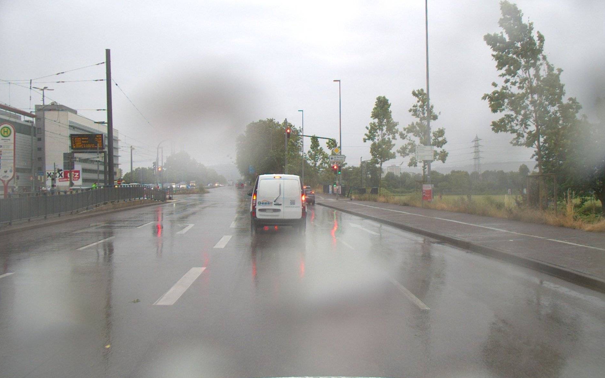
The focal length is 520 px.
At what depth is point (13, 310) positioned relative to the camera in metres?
16.8

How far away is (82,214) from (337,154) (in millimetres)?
31239

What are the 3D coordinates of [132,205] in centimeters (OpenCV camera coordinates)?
(-1056, 96, 3234)

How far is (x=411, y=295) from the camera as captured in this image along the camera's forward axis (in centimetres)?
731

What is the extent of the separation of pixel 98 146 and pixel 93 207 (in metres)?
2.92

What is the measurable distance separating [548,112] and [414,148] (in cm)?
1357

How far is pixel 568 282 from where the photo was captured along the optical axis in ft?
27.2

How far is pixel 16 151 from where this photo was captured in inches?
663

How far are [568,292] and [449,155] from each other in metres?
26.6

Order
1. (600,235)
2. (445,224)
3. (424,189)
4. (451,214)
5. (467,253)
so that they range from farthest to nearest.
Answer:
(424,189) > (451,214) > (445,224) > (600,235) > (467,253)

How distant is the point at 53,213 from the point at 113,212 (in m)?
6.35

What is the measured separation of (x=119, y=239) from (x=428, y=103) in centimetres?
1972

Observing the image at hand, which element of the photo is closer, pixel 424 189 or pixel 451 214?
pixel 451 214

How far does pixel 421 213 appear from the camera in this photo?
24.0 metres

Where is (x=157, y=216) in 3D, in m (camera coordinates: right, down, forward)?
(-11.72, 2.11, 42.07)

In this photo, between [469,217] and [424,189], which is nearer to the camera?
[469,217]

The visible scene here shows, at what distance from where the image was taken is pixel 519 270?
9.43 meters

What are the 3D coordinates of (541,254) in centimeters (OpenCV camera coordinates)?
(490, 127, 1063)

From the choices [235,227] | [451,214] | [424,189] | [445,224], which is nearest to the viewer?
[235,227]

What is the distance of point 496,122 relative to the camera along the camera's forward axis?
20372 mm

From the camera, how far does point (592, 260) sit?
9.61m

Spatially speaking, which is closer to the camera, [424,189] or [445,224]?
[445,224]

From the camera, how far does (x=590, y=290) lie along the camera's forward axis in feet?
25.4
